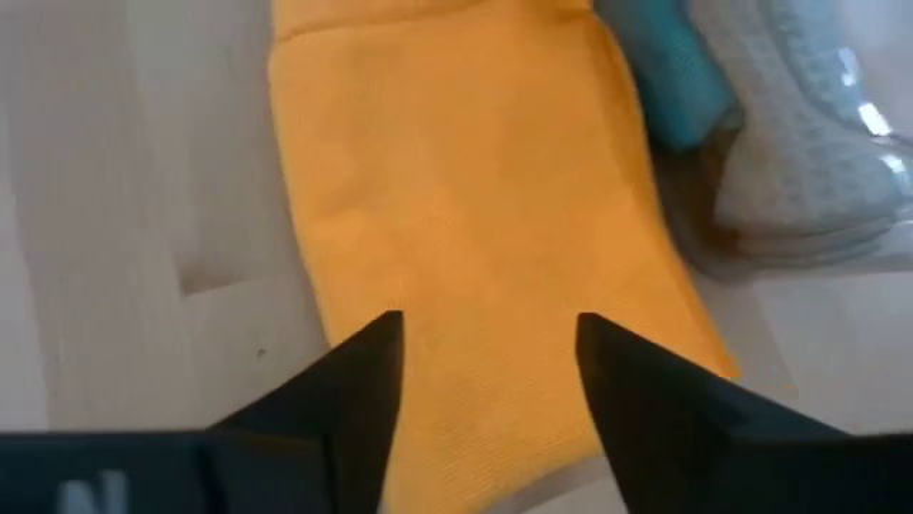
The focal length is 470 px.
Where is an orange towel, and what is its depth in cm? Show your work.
Pixel: (461, 129)
Edge pixels: (313, 278), (648, 160)
Span in pixels = sqrt((648 - 313)^2 + (278 - 160)^2) = 355 px
True span ≈ 14.5 cm
Depth = focal length * true span / span in pixels = 470 * 14.5 / 355 = 19.2 cm
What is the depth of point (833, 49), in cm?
16.0
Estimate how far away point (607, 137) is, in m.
0.198
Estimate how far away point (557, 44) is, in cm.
20.0
